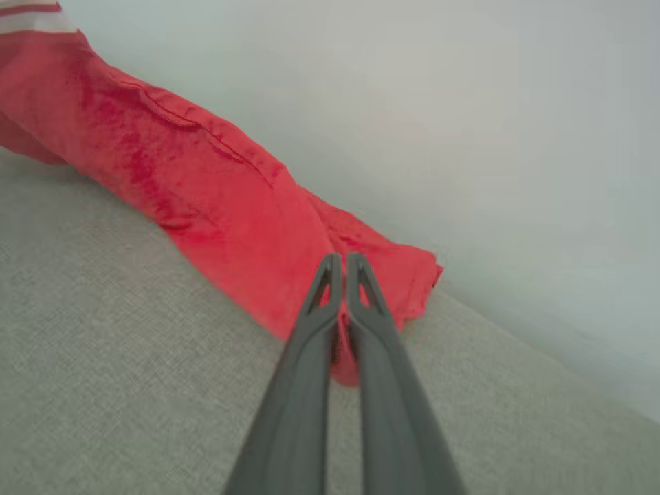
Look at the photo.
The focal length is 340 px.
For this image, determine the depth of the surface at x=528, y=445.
That's 22 cm.

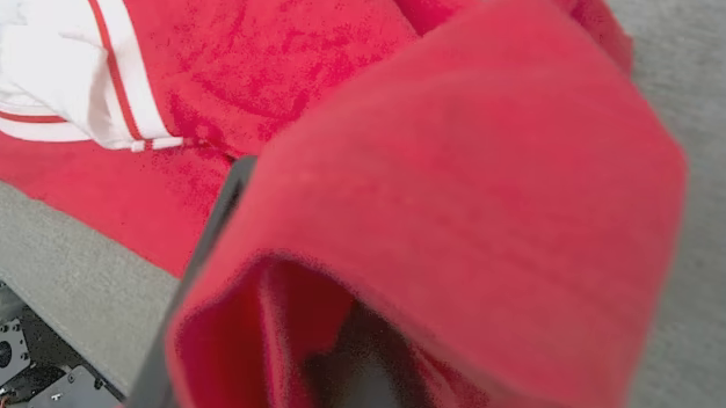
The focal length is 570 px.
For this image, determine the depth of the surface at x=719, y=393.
That's 17 cm.

